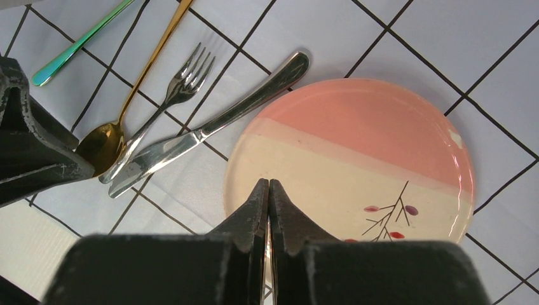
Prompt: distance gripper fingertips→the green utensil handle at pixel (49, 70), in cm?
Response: 23.2

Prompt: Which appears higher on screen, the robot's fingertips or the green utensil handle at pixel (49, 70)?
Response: the green utensil handle at pixel (49, 70)

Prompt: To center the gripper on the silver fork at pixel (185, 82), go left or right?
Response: left

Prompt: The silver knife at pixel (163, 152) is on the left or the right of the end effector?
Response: left

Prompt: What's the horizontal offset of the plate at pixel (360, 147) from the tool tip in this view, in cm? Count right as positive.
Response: 7.5

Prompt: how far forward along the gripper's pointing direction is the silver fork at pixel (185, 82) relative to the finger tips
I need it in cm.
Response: 11.2

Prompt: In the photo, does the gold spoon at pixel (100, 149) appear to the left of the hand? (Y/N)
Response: Y

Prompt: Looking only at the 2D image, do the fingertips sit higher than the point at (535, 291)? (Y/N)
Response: Y

